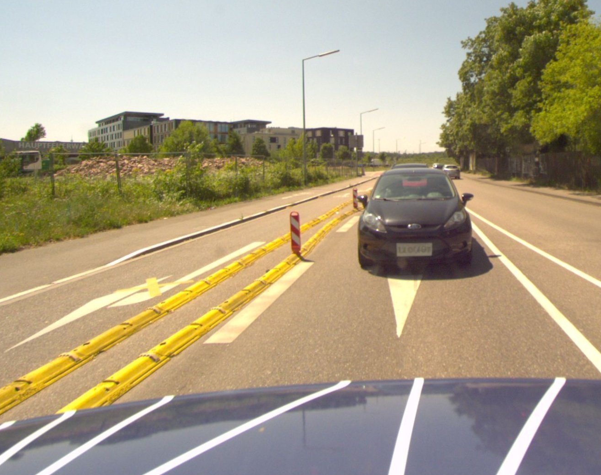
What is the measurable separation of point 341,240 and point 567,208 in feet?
31.7

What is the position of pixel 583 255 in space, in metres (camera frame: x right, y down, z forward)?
(4.93, 0.42, 6.48)

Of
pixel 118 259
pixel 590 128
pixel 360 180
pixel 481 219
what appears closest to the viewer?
pixel 118 259

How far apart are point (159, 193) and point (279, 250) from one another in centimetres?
894

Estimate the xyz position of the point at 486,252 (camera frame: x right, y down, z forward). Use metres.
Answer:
(3.34, 0.33, 7.10)

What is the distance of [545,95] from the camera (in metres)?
19.3

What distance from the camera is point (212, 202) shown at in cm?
1758

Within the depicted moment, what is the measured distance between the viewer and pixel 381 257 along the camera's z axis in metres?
5.53

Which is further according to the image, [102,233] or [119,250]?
[102,233]

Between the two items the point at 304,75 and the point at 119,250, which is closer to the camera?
the point at 119,250

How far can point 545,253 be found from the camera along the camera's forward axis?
22.2 ft

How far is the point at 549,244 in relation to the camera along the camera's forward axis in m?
7.45

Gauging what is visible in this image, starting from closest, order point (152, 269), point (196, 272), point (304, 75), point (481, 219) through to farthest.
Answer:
point (196, 272)
point (152, 269)
point (481, 219)
point (304, 75)

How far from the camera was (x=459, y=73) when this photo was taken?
3518 cm

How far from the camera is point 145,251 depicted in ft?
31.2

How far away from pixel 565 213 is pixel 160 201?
1389 centimetres

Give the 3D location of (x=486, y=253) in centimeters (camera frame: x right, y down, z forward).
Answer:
(328, 35, 698)

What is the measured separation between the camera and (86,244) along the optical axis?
34.8 feet

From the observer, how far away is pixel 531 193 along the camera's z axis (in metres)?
19.8

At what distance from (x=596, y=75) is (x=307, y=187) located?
1804 cm

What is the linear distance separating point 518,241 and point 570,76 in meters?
12.5

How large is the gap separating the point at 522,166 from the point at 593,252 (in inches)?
982

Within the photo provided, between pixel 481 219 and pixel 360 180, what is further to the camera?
pixel 360 180
